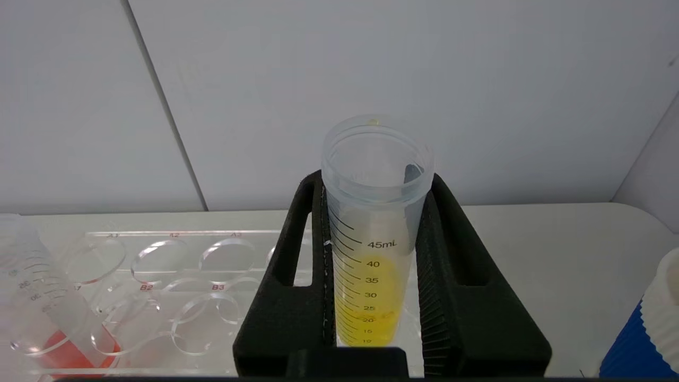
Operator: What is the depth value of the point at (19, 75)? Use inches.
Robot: ~9.9 inches
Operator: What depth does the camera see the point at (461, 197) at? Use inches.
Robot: ~13.0 inches
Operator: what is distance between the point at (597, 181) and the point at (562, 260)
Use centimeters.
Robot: ~10.7 centimeters
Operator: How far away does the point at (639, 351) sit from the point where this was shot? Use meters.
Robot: ~0.154 meters
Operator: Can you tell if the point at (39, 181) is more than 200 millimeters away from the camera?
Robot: yes
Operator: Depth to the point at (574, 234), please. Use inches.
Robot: ~11.3 inches
